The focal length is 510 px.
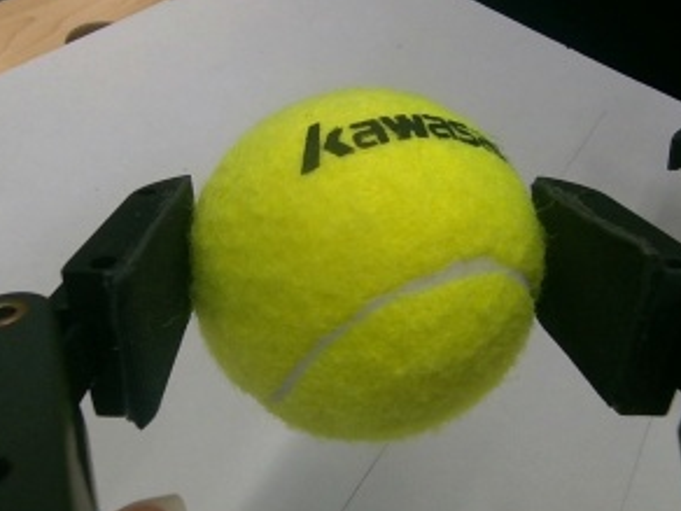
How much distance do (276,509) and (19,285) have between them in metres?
0.147

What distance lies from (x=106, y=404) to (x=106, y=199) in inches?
8.00

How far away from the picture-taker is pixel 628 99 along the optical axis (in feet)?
1.288

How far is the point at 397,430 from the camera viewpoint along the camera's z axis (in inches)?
3.06

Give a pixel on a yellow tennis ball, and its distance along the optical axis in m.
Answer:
[364,262], 0.065 m

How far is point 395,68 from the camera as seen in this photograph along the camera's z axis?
364 mm

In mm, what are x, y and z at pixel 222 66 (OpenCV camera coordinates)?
(-78, -124, 331)

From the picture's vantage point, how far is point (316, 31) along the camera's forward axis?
374 mm

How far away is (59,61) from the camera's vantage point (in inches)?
12.18

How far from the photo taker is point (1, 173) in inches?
9.97

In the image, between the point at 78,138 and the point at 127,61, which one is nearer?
the point at 78,138

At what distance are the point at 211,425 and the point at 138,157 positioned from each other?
15.4cm

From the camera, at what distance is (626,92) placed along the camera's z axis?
0.397 metres

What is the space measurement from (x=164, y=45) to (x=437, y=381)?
0.333 meters

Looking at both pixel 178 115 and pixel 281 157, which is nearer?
pixel 281 157

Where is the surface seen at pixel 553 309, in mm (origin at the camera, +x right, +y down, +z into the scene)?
(40, 10, 95)

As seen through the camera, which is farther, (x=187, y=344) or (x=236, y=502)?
(x=187, y=344)

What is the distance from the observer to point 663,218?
0.321 meters
